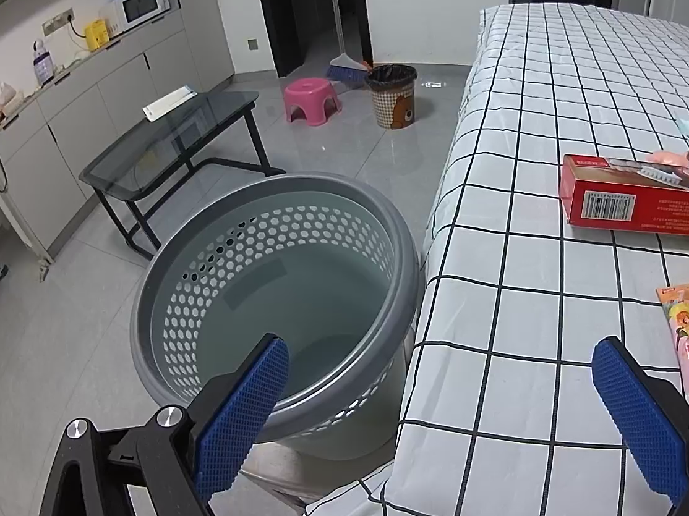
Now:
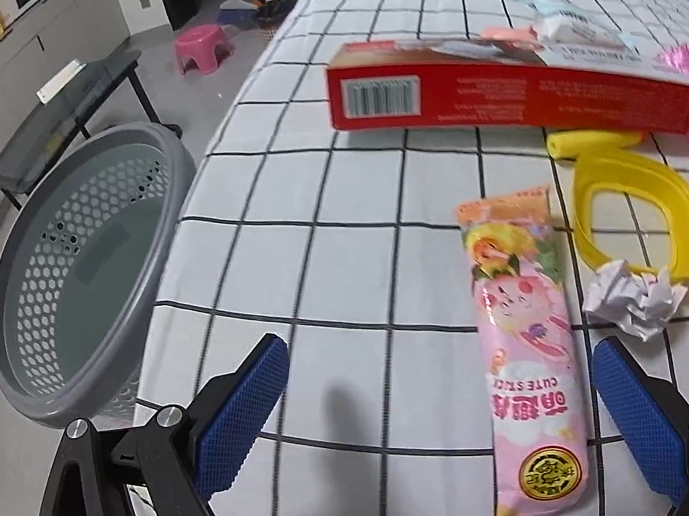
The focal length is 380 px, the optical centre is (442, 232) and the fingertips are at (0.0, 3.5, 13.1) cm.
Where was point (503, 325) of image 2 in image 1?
out of view
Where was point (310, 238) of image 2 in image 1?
[561, 304]
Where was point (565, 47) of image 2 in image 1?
out of view
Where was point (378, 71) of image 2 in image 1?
[610, 188]
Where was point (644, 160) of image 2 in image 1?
out of view
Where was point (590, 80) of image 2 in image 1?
out of view
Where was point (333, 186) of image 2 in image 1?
[569, 267]
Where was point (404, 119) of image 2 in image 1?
[619, 223]
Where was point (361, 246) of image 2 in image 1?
[600, 313]
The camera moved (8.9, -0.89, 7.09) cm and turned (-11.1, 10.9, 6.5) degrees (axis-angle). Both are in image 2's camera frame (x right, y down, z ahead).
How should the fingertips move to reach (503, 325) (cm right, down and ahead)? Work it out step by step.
In image 1: out of view, so can't triangulate
Depth by eye: about 12.3 cm
Right of the camera = (x - centre x) * depth / focal length = (503 - 442) * 12.3 / 380 = 2.0 cm
Down from the camera = (y - centre y) * depth / focal length = (325 - 232) * 12.3 / 380 = 3.0 cm
From the fingertips = (right, down, depth) - fingertips = (2.0, 3.0, 12.3) - (0.0, 3.5, 13.1) = (2.0, -0.5, -0.8) cm
Between the fingers? maybe
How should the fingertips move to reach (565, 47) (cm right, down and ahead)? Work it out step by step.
In image 1: out of view, so can't triangulate
Depth by eye: about 19.1 cm
Right of the camera: about 7.1 cm
Down from the camera: about -10.6 cm
From the fingertips = (right, down, depth) - fingertips = (7.1, -10.6, 19.1) - (0.0, 3.5, 13.1) = (7.1, -14.1, 6.0) cm
Between the fingers? no
